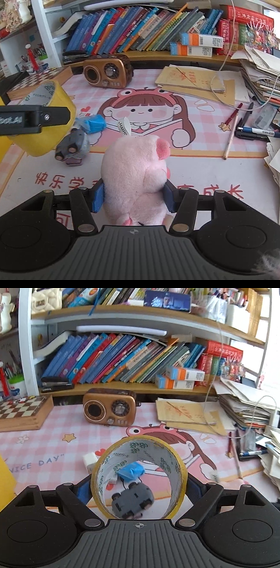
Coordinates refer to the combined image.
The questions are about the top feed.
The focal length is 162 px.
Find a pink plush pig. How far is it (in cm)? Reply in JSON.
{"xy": [137, 172], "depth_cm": 12.1}
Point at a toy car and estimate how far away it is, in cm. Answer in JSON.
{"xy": [72, 146], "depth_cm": 22.5}
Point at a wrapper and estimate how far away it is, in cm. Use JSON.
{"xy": [94, 124], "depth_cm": 29.0}
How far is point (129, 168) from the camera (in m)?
0.12
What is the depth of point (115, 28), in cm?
48.7
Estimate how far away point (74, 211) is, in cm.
6.9
